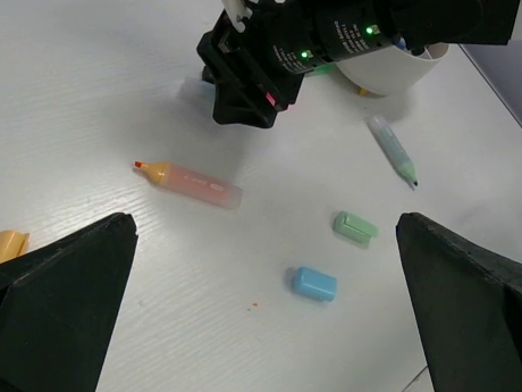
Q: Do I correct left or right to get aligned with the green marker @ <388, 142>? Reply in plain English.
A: Measured against the claw, the green marker @ <388, 142> lies right.
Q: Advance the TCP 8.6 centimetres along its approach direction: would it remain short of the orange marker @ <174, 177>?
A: yes
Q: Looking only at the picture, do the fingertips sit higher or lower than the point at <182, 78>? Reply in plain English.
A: In the picture, the fingertips appear lower than the point at <182, 78>.
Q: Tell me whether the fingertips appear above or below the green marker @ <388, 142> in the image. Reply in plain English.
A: The fingertips appear below the green marker @ <388, 142> in the image.
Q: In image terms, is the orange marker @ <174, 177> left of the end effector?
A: yes
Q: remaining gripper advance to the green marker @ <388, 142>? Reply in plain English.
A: The green marker @ <388, 142> lies ahead of the gripper tips, along the gripper axis, by 30.0 centimetres.
